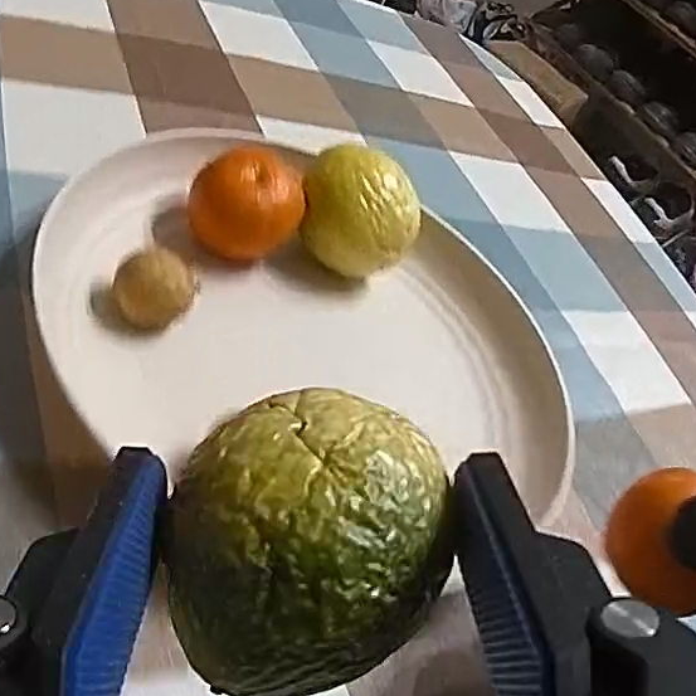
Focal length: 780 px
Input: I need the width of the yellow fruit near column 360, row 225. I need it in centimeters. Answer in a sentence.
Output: The yellow fruit near column 360, row 225 is roughly 4.5 centimetres across.
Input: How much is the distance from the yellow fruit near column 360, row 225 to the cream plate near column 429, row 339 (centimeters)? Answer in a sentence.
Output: The cream plate near column 429, row 339 lies at a distance from the yellow fruit near column 360, row 225 of about 5.9 centimetres.
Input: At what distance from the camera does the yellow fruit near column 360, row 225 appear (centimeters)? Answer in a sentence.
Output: The yellow fruit near column 360, row 225 sits 29.1 centimetres from the camera.
